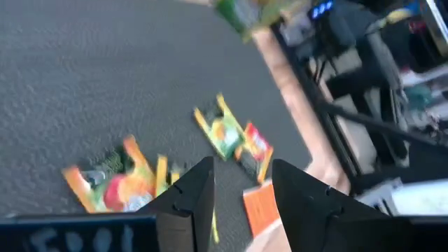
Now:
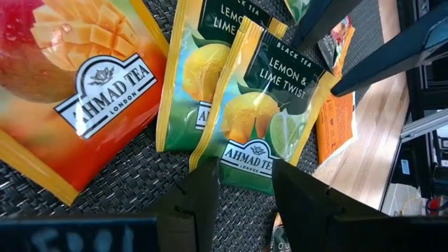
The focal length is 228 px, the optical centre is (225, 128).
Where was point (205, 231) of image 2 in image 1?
on the gripper
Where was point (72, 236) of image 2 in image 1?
on the gripper
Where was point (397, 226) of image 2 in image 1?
on the gripper
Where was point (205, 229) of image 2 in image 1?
on the gripper
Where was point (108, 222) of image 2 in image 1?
on the gripper
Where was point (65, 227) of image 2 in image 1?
on the gripper
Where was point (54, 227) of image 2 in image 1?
on the gripper
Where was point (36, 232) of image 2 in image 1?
on the gripper
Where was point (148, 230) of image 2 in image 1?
on the gripper
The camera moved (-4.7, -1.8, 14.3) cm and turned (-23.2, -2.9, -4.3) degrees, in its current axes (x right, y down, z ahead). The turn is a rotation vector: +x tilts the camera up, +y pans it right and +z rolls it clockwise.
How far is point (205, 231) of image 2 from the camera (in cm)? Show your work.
Same point in image 1: it moves with the camera, so can't triangulate
Depth by eye ≈ 7.9 cm
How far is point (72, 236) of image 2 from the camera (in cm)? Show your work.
Same point in image 1: it moves with the camera, so can't triangulate
Depth by eye ≈ 3.6 cm
